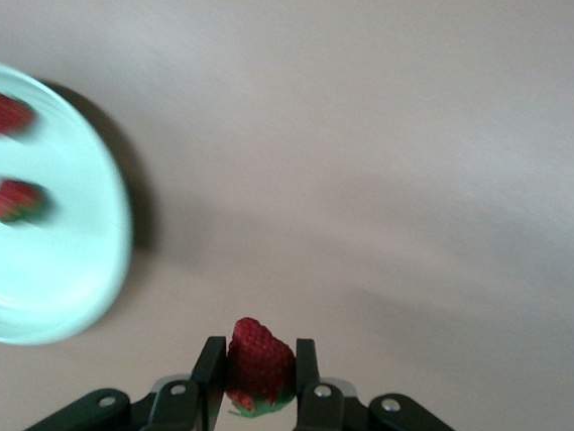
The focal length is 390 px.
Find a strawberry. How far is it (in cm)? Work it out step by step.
Pixel: (257, 361)
Edges: (260, 324), (260, 415)
Span in the image = 415 - 324 = 91 px
Physical span ≈ 3.4 cm
Depth = focal length × physical span / span in the image = 390 × 3.4 / 91 = 14.6 cm
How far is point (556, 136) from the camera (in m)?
0.25
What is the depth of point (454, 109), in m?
0.25
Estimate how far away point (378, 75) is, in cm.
24.9
